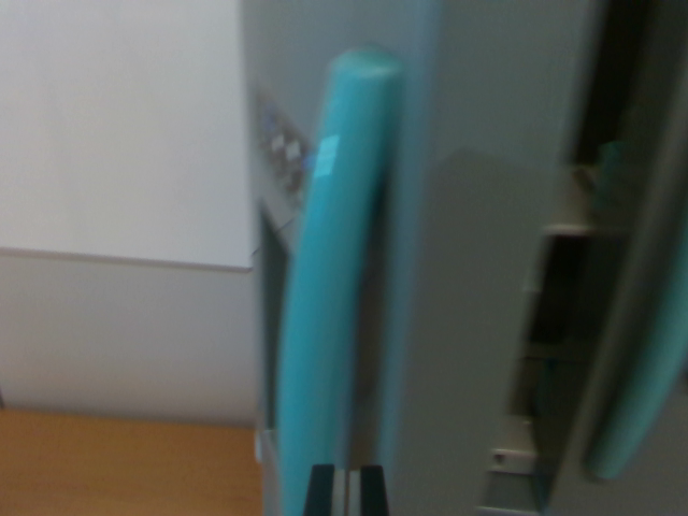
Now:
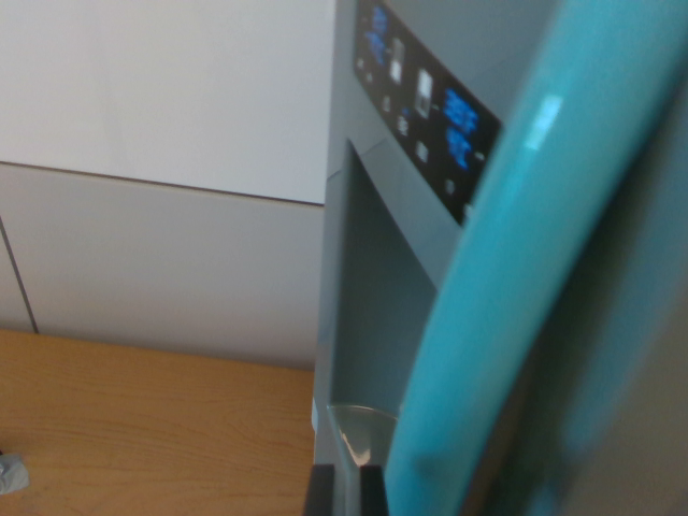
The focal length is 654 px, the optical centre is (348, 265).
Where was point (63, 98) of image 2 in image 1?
[31, 188]
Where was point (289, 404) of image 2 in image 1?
[245, 461]
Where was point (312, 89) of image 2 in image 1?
[249, 170]
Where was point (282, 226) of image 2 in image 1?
[230, 291]
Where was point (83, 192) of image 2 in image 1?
[48, 271]
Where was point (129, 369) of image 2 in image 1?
[92, 437]
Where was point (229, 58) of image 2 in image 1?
[176, 147]
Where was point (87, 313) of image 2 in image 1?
[52, 386]
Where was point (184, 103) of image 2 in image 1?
[138, 187]
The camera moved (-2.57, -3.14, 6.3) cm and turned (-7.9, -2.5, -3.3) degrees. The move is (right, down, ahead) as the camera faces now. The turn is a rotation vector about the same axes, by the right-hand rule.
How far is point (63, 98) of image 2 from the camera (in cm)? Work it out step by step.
In image 1: (31, 188)
Lens distortion: small
Without the rotation = (31, 188) rotated by (7.9, 2.5, 3.3) degrees = (65, 79)
Parallax in y = 79 - 98 = -19 px
Pixels from centre = 79 - 265 = -186 px
Depth = (focal length * move down - pixels from centre * move ahead) / parallax = (654 * (-3.14) - (-186) * 6.3) / (-19) = (-2053.56 - (-1171.8)) / (-19) = -881.76 / (-19) = 46.4 cm
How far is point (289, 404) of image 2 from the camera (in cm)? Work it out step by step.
In image 1: (245, 461)
Lens distortion: small
Without the rotation = (245, 461) rotated by (7.9, 2.5, 3.3) degrees = (269, 360)
Parallax in y = 360 - 404 = -44 px
Pixels from centre = 360 - 265 = 95 px
Depth = (focal length * move down - pixels from centre * move ahead) / parallax = (654 * (-3.14) - 95 * 6.3) / (-44) = (-2053.56 - 598.5) / (-44) = -2652.06 / (-44) = 60.3 cm
